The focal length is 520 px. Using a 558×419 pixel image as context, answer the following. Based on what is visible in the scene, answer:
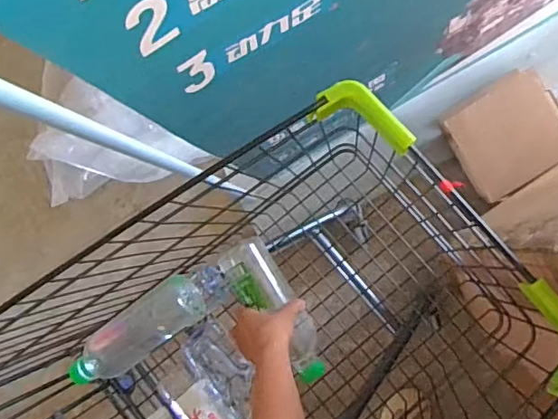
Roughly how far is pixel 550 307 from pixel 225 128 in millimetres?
415

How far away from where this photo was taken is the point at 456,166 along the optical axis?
1.13 metres

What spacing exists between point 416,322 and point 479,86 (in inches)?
23.75

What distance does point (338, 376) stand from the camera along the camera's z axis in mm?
700

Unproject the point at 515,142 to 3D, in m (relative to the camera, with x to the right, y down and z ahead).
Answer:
(0.447, -0.126, 0.969)

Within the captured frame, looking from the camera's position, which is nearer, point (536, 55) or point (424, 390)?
point (424, 390)

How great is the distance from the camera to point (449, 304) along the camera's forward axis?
0.66 meters

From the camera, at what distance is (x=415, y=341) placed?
67.5 cm

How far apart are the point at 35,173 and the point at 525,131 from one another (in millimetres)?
1143

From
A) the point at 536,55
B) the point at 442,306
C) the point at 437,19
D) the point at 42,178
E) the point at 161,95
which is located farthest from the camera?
the point at 42,178

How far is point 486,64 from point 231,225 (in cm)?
67.6

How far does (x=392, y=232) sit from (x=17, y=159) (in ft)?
3.39

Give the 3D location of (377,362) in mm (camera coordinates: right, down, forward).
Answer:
(132, 205, 691)

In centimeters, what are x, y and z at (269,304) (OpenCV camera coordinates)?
(-1.3, 12.3, 66.8)

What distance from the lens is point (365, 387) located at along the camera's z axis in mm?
693

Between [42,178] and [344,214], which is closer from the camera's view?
[344,214]

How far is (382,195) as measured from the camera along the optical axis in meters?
0.67

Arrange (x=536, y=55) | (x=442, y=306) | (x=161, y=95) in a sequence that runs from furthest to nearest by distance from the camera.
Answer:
(x=536, y=55)
(x=442, y=306)
(x=161, y=95)

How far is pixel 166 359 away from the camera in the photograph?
77.8 cm

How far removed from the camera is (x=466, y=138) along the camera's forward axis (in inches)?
38.26

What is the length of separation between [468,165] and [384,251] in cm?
40.8

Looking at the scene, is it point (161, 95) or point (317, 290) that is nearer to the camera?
point (161, 95)

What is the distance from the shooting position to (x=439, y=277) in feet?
2.16
